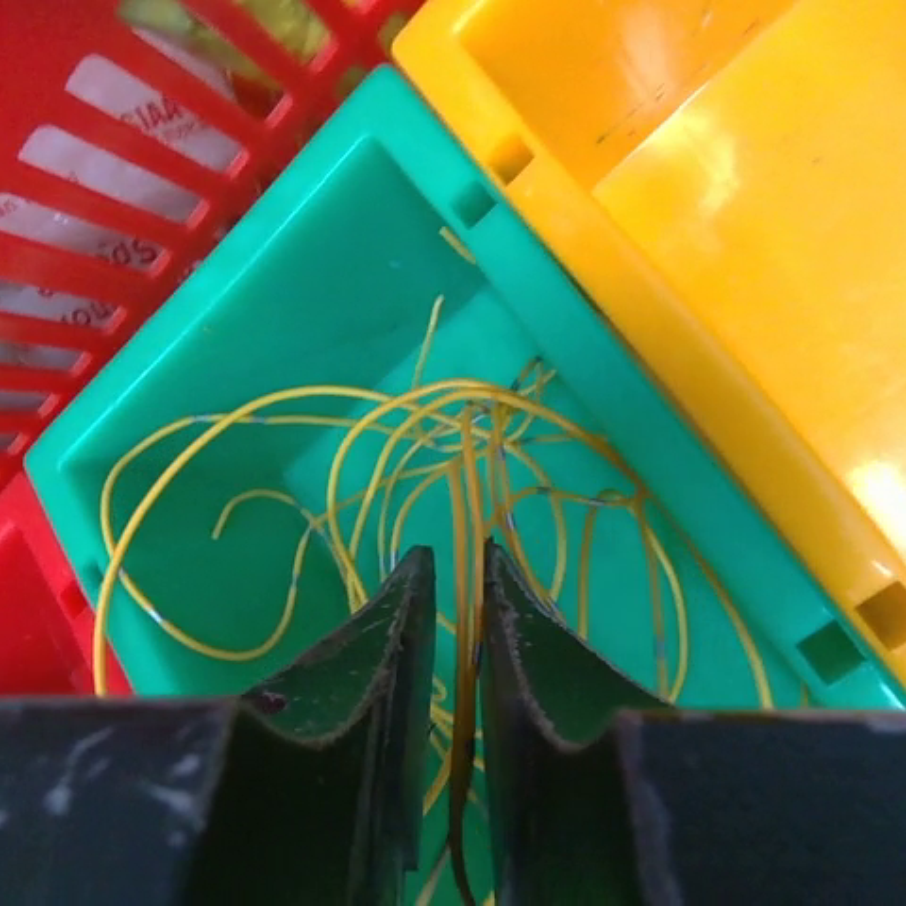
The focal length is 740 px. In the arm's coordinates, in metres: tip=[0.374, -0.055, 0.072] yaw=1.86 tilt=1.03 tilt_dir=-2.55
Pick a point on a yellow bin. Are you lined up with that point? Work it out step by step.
Yellow bin: at (812, 199)
Going straight down, the gripper lands at: (547, 551)
Error right in the image ~ 0.068 m
Error up in the image ~ 0.083 m
Image right, in the arm's axes = (cos(yaw), sin(yaw)) = (cos(1.86), sin(1.86)) = (-0.285, 0.958)
Image up, in the arm's axes = (-sin(yaw), cos(yaw)) = (-0.958, -0.285)
Move = error right * image right + error up * image up = 0.068 * (-0.285, 0.958) + 0.083 * (-0.958, -0.285) = (-0.099, 0.041) m
New position = tip + move = (0.374, -0.055) + (-0.099, 0.041) = (0.275, -0.014) m
Distance to move = sqrt((-0.099)**2 + 0.041**2) = 0.107 m
Lined up (within 0.02 m)? 0.107 >= 0.02, so no
